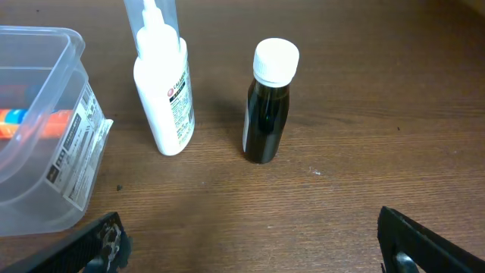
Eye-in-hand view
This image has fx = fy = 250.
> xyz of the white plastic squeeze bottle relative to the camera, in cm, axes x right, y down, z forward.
(-5.6, -2.7, 17.9)
